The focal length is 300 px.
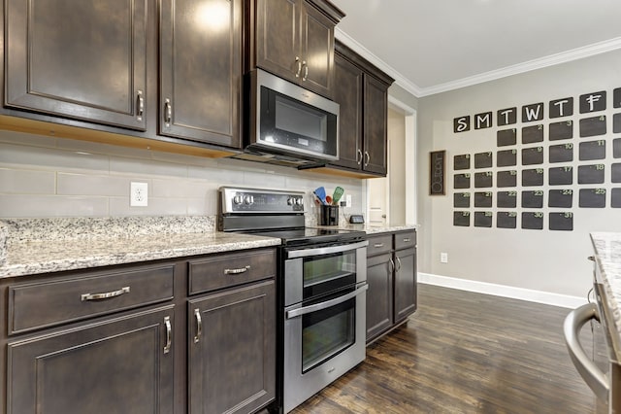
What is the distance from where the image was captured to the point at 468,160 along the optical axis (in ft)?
12.7

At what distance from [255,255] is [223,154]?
0.68 m

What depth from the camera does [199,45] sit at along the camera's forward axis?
1.51m

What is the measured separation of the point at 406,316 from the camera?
2.61m

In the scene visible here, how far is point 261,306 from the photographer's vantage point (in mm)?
1448

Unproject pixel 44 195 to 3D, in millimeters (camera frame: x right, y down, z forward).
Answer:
(-1160, -49, 1324)

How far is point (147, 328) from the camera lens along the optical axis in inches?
42.9

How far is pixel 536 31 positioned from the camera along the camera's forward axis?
2.82m

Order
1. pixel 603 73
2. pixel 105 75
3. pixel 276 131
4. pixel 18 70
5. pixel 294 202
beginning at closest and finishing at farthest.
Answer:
pixel 18 70 < pixel 105 75 < pixel 276 131 < pixel 294 202 < pixel 603 73

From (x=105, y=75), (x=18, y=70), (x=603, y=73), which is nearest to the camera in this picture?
(x=18, y=70)

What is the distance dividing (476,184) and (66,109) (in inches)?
157

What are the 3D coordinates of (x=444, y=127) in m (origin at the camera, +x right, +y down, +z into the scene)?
(1.80, -1.06, 4.07)

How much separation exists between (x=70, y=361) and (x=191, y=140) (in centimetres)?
100

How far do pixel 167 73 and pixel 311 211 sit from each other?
1.53m

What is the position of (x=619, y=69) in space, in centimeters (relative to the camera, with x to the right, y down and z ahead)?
(302, -134, 297)

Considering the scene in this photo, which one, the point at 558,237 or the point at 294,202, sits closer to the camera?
the point at 294,202

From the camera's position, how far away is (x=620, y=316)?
0.38 metres

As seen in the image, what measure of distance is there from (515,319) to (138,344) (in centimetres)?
319

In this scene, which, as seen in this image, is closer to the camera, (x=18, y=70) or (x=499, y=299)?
(x=18, y=70)

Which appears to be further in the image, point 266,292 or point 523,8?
point 523,8

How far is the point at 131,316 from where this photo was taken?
3.45 ft

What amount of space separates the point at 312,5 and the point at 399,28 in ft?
3.83

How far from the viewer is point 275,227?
2.13m
